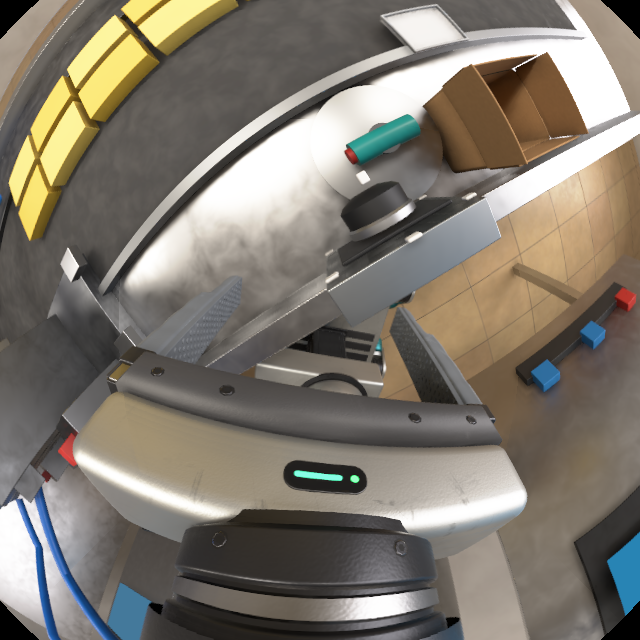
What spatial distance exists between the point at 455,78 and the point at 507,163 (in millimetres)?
129

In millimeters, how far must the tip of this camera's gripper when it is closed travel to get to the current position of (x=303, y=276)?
276

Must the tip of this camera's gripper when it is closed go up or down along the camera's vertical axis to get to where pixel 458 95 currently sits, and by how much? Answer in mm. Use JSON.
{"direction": "up", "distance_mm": 281}

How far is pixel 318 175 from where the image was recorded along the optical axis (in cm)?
39.5

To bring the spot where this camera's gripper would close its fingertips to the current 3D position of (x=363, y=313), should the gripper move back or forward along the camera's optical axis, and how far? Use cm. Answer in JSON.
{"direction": "forward", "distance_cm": 5.6}

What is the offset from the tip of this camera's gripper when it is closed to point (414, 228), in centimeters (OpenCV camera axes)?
(10.4, -8.8, 4.7)

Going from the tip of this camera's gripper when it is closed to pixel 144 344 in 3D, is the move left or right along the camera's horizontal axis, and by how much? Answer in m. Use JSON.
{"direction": "left", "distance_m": 0.075}

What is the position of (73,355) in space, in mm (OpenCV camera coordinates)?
(-674, 97, 466)

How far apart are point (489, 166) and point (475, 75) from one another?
0.140 metres

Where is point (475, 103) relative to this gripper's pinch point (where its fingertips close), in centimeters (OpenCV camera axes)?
(19.3, -25.5, -1.4)

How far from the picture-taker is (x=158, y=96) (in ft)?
0.972

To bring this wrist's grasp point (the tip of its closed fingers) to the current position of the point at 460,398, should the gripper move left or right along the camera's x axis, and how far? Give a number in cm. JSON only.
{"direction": "right", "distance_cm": 6.8}

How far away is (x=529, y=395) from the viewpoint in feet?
1.543

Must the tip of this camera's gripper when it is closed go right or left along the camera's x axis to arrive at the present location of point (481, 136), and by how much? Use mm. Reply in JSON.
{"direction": "right", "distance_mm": 218}

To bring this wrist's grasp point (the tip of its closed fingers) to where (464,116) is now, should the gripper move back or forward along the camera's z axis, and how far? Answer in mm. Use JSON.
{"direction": "forward", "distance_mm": 24}

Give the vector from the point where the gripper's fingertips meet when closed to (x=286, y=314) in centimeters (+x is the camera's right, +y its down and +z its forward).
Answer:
(-5.1, 0.4, 19.0)

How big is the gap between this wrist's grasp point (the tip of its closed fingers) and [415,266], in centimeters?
11.0

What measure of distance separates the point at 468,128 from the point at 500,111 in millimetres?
83

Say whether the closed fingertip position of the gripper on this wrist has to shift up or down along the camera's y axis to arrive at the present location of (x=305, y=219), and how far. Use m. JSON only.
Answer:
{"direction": "up", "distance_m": 0.165}

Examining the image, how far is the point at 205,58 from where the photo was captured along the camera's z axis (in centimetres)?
26.9
